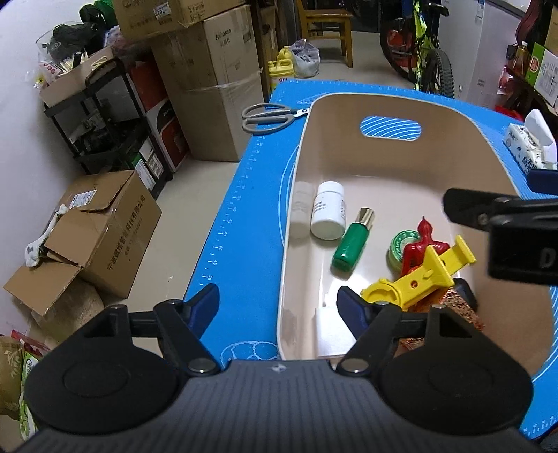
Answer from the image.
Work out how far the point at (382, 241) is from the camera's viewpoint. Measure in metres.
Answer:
0.285 metres
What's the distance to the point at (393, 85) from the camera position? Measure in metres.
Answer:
1.441 metres
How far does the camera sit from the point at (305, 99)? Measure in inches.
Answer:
19.6 inches
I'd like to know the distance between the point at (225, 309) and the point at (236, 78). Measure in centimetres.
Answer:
93.1 centimetres
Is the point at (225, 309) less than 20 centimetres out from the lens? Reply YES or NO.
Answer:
NO
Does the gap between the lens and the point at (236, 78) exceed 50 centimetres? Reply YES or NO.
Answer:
YES
